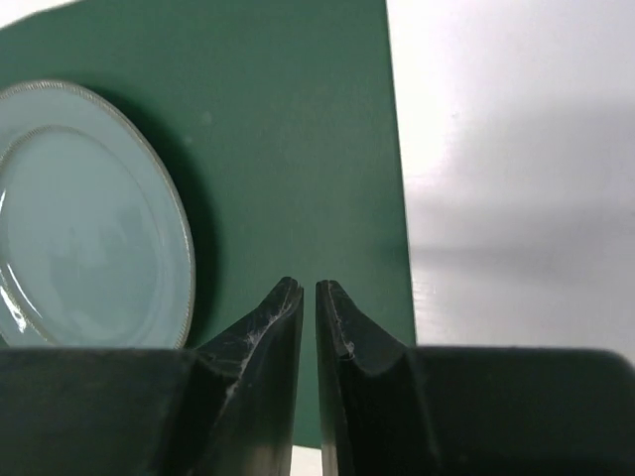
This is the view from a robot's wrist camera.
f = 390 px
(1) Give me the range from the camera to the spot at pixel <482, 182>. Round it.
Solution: 0.19m
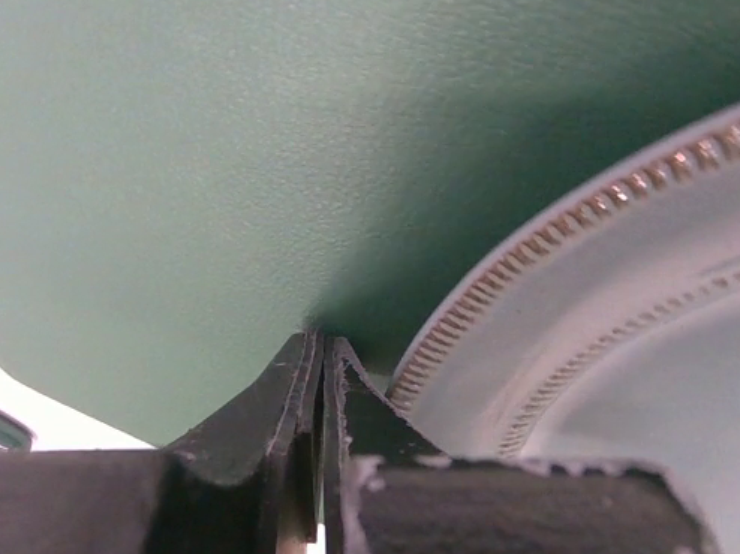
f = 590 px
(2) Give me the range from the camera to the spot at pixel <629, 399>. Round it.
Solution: 0.13m
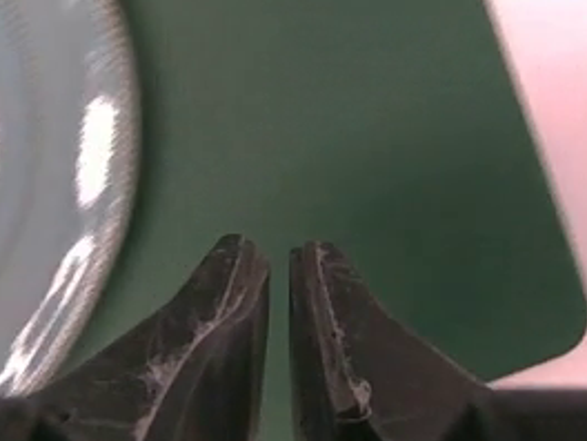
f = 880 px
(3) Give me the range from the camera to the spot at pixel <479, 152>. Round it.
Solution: 0.26m
